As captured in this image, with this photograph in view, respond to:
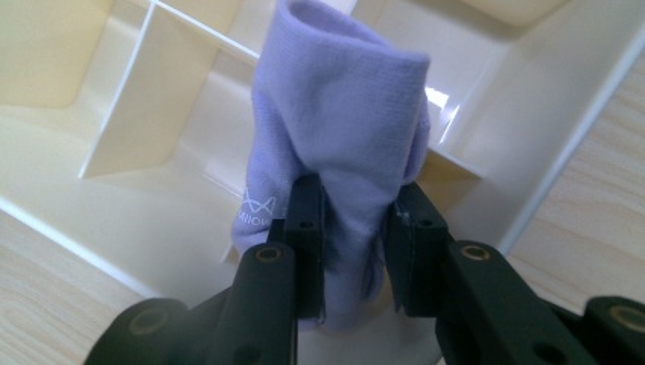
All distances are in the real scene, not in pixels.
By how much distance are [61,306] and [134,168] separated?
0.349 ft

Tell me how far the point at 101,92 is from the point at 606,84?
191 millimetres

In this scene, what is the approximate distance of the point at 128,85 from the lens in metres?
0.110

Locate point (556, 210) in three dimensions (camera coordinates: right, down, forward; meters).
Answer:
(0.100, 0.012, 0.141)

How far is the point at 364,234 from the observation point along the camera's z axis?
90 millimetres

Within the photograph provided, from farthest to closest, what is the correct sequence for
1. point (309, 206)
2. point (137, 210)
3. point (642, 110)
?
1. point (642, 110)
2. point (137, 210)
3. point (309, 206)

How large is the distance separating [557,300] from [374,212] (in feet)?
0.375

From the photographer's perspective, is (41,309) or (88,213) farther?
(41,309)

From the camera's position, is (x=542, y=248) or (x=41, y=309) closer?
(x=542, y=248)

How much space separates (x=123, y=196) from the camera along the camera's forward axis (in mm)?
115

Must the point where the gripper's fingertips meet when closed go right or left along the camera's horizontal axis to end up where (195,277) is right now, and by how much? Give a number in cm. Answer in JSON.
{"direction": "left", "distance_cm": 4.5}

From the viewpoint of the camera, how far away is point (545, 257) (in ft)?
0.471

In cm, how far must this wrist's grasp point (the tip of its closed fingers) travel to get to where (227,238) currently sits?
4.9

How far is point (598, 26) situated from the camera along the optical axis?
3.09 inches

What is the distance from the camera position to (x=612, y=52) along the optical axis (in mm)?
67

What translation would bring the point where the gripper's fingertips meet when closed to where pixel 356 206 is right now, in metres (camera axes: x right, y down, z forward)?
(0.001, 0.000, -0.023)

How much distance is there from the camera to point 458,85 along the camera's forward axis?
5.46 inches

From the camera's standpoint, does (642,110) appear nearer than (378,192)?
No

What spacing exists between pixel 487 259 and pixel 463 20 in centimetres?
11.1

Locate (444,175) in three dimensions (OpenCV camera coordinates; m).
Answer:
(0.050, -0.003, 0.134)

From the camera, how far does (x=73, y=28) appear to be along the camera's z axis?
14.4cm

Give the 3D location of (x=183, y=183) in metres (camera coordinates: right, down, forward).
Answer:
(-0.062, 0.001, 0.148)

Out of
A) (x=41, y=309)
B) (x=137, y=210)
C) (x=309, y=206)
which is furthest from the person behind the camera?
(x=41, y=309)

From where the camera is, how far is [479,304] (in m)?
0.054

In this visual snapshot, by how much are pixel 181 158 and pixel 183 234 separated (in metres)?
0.057

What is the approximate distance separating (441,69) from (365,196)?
8.2 centimetres

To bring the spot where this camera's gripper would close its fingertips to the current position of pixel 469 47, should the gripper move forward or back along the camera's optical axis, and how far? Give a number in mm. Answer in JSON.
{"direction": "forward", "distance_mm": 24}
